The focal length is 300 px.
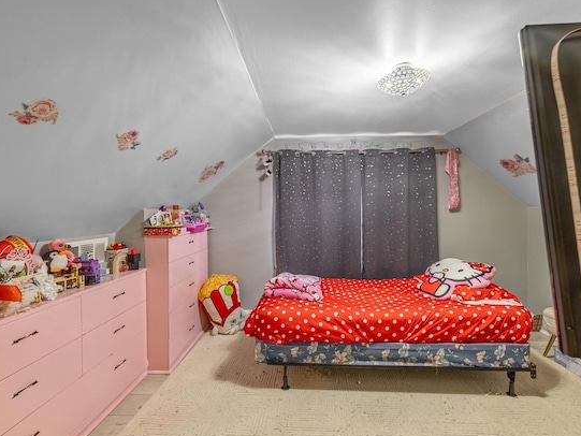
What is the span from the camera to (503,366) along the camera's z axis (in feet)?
7.34

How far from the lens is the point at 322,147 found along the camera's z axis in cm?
380

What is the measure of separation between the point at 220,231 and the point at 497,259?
11.6 ft

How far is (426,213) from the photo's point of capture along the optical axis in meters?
3.62

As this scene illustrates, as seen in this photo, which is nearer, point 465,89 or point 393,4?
point 393,4

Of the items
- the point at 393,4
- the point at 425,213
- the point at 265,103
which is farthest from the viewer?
the point at 425,213

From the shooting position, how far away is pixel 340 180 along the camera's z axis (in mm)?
3698

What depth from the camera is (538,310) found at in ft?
11.6

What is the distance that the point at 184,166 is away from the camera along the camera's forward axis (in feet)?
9.17

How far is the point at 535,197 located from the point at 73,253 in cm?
456

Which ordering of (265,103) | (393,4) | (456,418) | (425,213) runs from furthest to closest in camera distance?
(425,213) → (265,103) → (456,418) → (393,4)

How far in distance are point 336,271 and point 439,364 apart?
1.61 metres

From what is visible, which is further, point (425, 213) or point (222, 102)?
point (425, 213)

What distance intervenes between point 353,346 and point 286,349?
54 centimetres

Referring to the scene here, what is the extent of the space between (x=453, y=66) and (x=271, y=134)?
2.13 meters

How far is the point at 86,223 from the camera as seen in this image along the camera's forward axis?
7.67 ft

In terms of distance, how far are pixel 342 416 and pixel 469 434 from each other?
0.82 m

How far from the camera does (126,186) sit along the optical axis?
7.57 feet

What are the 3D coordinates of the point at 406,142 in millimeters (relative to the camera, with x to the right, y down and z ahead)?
(1463, -954, 3686)

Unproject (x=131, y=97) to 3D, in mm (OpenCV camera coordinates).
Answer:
(-857, -654, 1619)

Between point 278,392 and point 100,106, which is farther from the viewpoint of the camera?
point 278,392

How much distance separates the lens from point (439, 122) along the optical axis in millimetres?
3158

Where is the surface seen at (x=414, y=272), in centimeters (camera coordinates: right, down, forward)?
(153, 67, 362)
